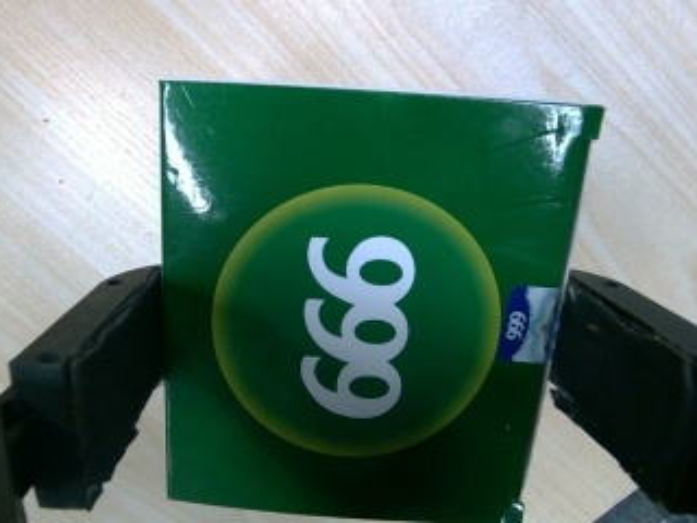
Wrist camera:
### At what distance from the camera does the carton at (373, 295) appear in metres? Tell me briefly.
Depth: 0.076m.

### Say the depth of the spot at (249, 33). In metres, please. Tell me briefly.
0.146m, roughly.

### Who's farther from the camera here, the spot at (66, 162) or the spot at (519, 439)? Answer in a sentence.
I think the spot at (66, 162).

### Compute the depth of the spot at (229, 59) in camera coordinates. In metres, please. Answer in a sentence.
I'd say 0.148m.

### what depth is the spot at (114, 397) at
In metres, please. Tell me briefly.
Estimated at 0.069m.

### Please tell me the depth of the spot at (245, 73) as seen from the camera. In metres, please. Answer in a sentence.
I'd say 0.149m.

